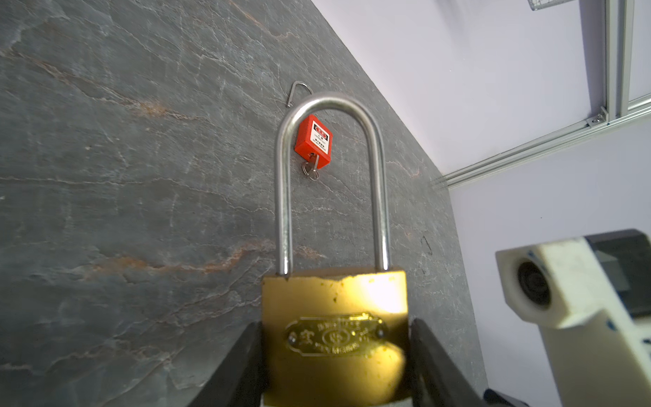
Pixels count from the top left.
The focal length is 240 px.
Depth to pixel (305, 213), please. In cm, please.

24.7 centimetres

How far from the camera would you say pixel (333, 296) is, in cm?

8.8 centimetres

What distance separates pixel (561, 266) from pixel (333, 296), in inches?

3.6 inches

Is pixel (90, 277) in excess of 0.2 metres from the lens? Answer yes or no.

no

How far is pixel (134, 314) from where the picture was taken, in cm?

13.1 centimetres

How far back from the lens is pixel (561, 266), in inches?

3.6 inches

